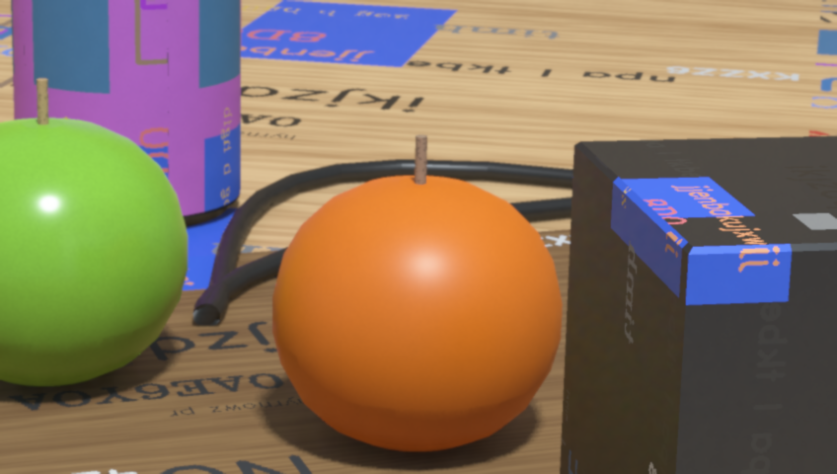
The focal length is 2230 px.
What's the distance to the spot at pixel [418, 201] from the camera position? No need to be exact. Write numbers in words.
forty-six centimetres

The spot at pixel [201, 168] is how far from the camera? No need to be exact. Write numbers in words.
sixty-four centimetres

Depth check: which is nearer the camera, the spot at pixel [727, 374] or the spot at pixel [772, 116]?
the spot at pixel [727, 374]

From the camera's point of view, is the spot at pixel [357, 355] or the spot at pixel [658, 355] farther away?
the spot at pixel [357, 355]

